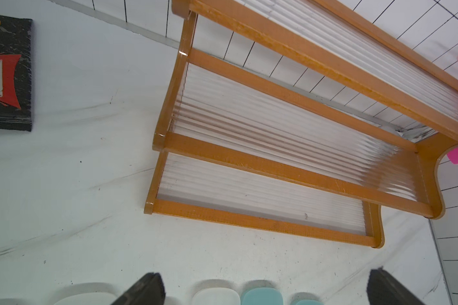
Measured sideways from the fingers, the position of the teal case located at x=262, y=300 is 0.3in to the right.
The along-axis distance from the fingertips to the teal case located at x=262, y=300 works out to 6.2in.
